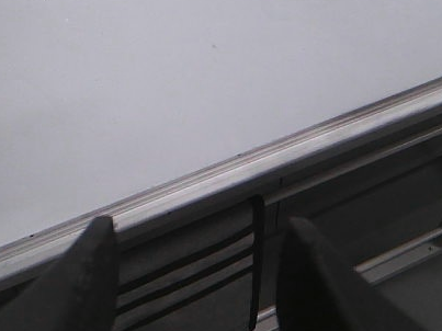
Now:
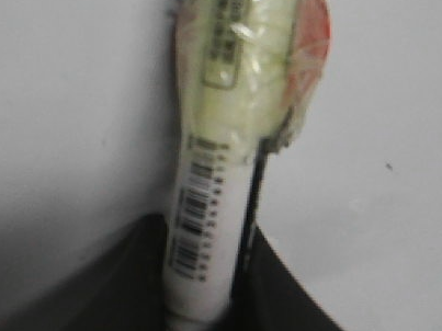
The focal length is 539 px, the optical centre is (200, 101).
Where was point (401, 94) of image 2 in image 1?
[208, 16]
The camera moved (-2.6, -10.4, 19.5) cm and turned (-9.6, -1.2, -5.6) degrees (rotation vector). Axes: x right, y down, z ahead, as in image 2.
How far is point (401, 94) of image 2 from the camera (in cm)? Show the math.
Match in image 1: (208, 16)
Lens distortion: small
With the camera's turn undone = (208, 16) rotated by (9.6, 1.2, 5.6) degrees = (233, -78)
Disparity in y = -78 - 94 = -172 px
Pixels from centre = -78 - 101 = -179 px
Depth = (focal length * move down - pixels from centre * move ahead) / disparity = (539 * (-10.4) - (-179) * 19.5) / (-172) = (-5605.6 - (-3490.5)) / (-172) = -2115.1 / (-172) = 12.3 cm
